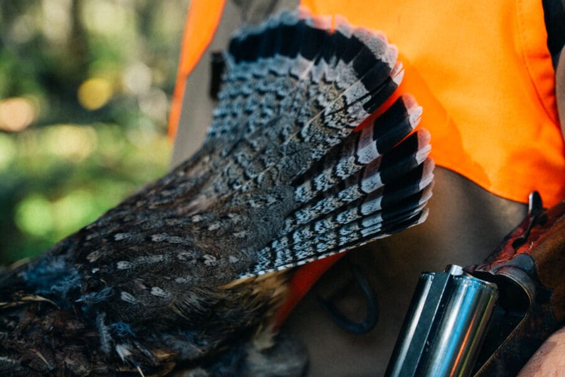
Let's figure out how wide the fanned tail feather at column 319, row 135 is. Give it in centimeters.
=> Approximately 20.0 cm.
